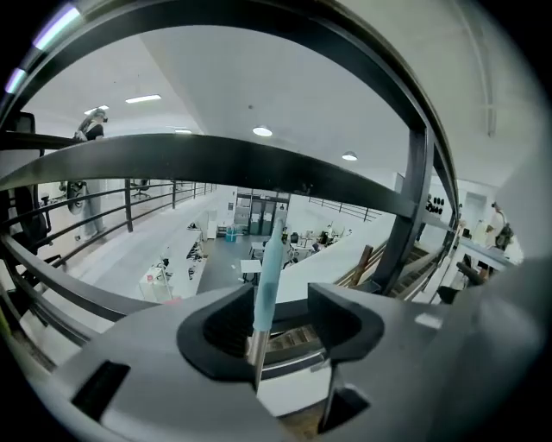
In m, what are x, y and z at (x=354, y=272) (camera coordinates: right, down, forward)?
(1.788, 1.222, 2.689)

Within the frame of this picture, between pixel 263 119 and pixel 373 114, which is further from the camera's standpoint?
pixel 263 119

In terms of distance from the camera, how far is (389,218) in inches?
109.61

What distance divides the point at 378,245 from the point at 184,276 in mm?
4988

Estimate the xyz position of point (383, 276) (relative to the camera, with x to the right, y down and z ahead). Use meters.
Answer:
(0.216, 0.117, 0.214)

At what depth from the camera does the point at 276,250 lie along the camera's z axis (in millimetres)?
116

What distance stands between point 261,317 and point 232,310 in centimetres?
5.8

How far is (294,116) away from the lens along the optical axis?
133.60 inches

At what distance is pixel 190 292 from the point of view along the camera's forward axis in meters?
2.945

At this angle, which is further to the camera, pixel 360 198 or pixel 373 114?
pixel 373 114

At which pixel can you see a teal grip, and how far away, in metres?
(269,264), 0.114 metres

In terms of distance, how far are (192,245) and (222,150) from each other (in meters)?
4.003

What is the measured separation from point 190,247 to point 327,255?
11.038 ft

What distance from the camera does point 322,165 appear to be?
0.301ft

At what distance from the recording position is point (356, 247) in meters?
2.524

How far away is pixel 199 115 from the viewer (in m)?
2.336

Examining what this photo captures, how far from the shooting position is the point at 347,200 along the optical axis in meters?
0.109

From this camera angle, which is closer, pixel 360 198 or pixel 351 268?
pixel 360 198
